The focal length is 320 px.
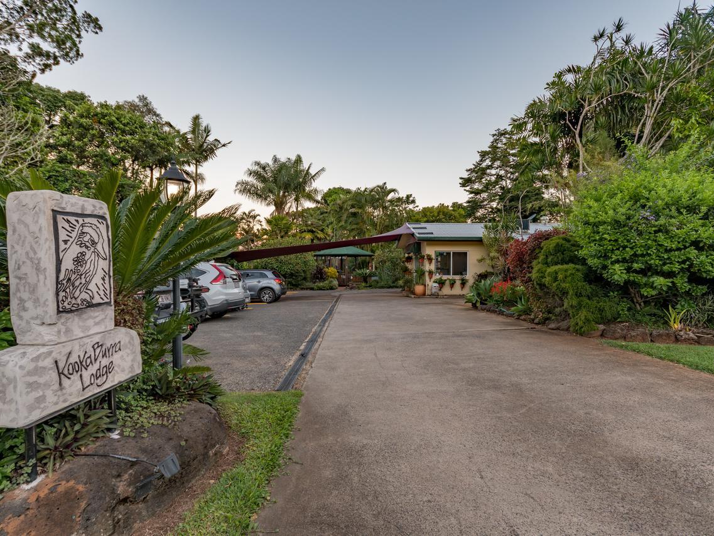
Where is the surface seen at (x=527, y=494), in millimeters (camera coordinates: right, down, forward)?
(1116, 1484, 2117)

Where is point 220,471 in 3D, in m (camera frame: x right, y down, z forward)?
(-1.03, 1.52, 2.37)

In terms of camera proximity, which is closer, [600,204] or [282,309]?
[600,204]

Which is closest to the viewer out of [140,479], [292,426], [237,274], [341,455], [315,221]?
[140,479]

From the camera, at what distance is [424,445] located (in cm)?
272

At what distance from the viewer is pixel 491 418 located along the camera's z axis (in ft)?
10.6

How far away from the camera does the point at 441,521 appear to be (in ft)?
6.17

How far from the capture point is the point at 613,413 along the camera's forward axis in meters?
3.27

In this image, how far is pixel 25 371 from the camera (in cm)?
154

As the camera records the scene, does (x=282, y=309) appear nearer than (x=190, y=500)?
No

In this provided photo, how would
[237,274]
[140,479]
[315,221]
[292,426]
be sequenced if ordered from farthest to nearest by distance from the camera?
[315,221] → [237,274] → [292,426] → [140,479]

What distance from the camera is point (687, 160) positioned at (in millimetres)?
7580

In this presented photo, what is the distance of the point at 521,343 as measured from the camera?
628 cm

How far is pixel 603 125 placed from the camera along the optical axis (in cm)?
1351

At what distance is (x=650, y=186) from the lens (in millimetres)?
6220

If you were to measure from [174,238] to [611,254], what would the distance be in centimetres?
764

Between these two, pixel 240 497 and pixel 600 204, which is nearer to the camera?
pixel 240 497

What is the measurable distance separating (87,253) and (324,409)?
8.53 feet

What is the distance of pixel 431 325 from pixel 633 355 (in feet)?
12.9

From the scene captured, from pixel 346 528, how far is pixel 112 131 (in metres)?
19.2

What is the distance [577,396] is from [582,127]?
14.9m

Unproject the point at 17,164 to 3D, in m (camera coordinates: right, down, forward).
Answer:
(-10.10, -3.07, 9.29)

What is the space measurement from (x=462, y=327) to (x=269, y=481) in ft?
21.8
